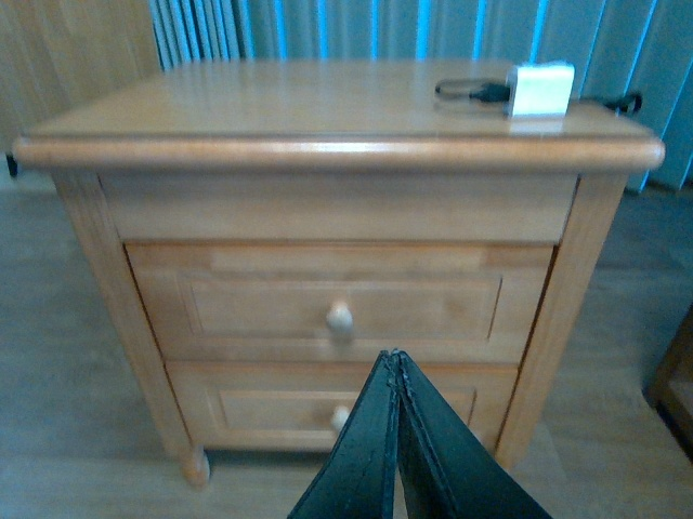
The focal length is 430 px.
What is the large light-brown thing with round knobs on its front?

A wooden cabinet with drawers.

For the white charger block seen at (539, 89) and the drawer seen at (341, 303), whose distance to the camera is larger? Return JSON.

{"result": "drawer"}

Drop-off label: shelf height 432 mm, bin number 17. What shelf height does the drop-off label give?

The label gives a shelf height of 432 mm.

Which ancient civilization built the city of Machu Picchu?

Machu Picchu was built by the Inca.

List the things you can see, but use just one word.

Furniture

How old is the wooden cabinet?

Can't tell from the photo.

